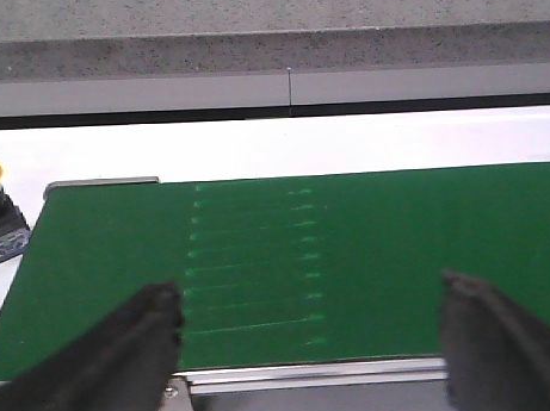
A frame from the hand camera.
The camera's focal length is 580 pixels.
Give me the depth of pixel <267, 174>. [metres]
0.523 metres.
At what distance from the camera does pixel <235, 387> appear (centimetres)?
31.8 centimetres.
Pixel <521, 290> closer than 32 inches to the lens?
Yes.
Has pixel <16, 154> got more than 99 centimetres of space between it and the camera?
No.
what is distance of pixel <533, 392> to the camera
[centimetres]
8.1 centimetres.
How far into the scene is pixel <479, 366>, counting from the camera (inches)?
3.9 inches.
